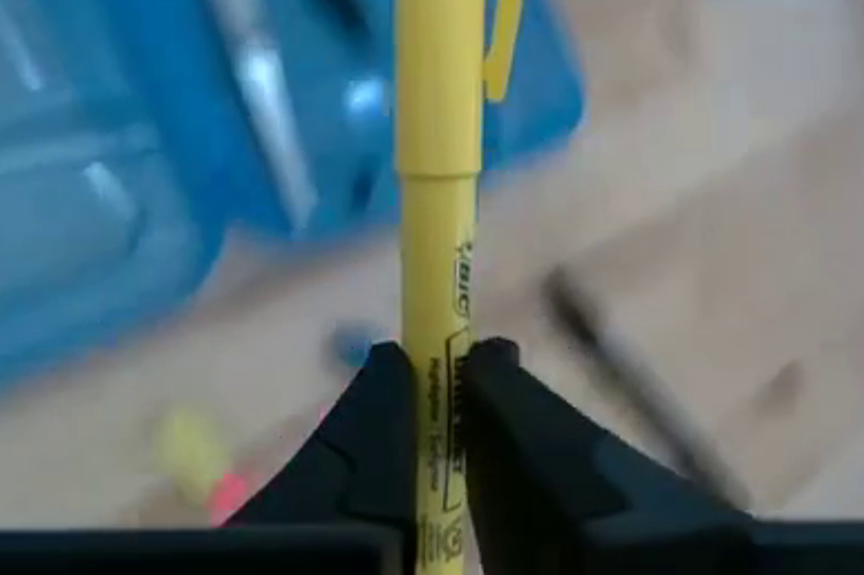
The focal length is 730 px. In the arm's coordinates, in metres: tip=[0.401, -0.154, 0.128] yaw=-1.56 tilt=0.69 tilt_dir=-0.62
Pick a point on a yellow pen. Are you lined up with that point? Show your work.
Yellow pen: at (437, 97)
Where the gripper would land if lowered vertically: (207, 373)
Gap right in the picture: about -0.012 m (measured parallel to the ground, though from here the point appears right of the landing spot)
Gap up in the picture: about 0.033 m
Picture right, in the arm's axes = (cos(yaw), sin(yaw)) = (cos(-1.56), sin(-1.56)) = (0.011, -1.000)
Picture up, in the arm's axes = (-sin(yaw), cos(yaw)) = (1.000, 0.011)
Move = gap right * picture right + gap up * picture up = -0.012 * (0.011, -1.000) + 0.033 * (1.000, 0.011) = (0.033, 0.012) m
Goal = tip + move = (0.401, -0.154) + (0.033, 0.012) = (0.434, -0.142) m
Length of the move = sqrt(0.033^2 + 0.012^2) = 0.035 m
Lined up (within 0.02 m)? 0.035 >= 0.02, so no
